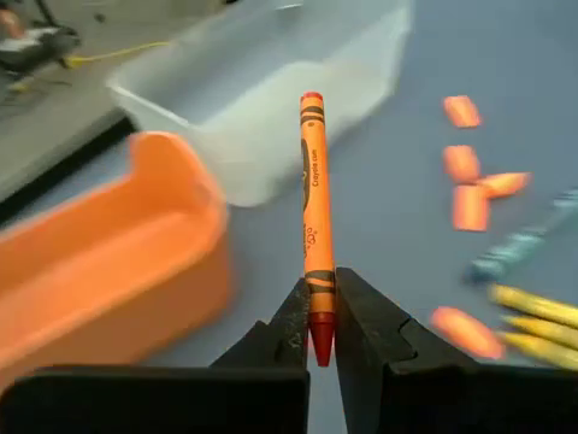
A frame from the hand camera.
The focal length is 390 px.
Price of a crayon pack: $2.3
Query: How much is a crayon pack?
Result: $2.3
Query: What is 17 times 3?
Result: 51
Query: Estimate the real-world distance between the orange tray at (60, 289) and the point at (340, 123). Give it in inches. Digits only.
Result: 8.2
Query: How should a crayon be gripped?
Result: Gently, so it doesn't snap.
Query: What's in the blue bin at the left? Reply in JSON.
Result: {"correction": "The bin at the left is orange, not blue", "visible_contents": "none, it looks empty"}
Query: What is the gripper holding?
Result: An orange crayon with a red tip.
